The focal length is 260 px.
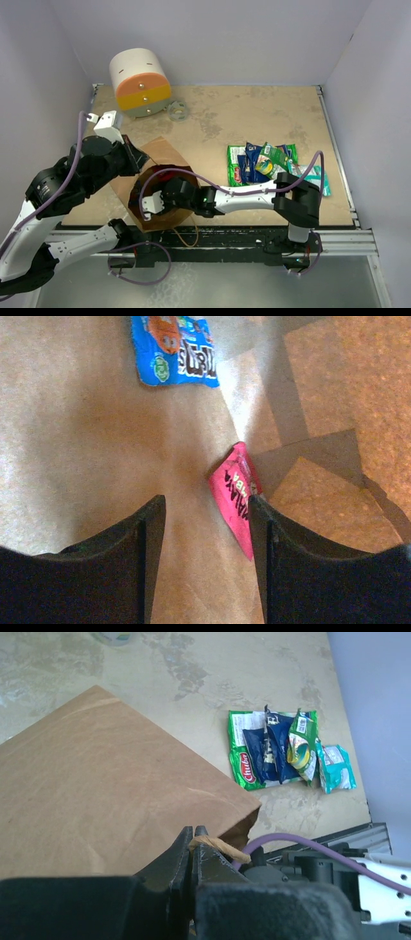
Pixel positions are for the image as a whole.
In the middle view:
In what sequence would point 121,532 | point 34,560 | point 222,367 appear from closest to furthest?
point 34,560 < point 121,532 < point 222,367

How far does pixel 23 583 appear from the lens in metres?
0.040

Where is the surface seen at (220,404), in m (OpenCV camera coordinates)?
(0.015, -0.071, 0.278)

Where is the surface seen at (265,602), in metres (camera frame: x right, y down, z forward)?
(0.024, 0.054, 0.104)

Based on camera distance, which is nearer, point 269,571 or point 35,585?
point 35,585

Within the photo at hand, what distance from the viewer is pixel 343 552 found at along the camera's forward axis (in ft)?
0.222

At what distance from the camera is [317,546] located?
0.245 ft

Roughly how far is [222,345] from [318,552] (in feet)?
0.867

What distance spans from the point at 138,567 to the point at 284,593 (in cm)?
4.9

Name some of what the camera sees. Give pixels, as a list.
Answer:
- pink packet (236, 498)

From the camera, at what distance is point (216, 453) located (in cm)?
27.6

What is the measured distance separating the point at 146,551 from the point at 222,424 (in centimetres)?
20.2

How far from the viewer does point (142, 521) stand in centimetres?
10.1

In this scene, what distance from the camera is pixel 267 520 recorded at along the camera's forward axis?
101 mm

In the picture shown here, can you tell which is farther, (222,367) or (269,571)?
(222,367)

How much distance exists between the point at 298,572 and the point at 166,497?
182 mm

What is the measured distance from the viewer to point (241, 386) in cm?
30.0

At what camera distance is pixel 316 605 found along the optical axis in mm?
61
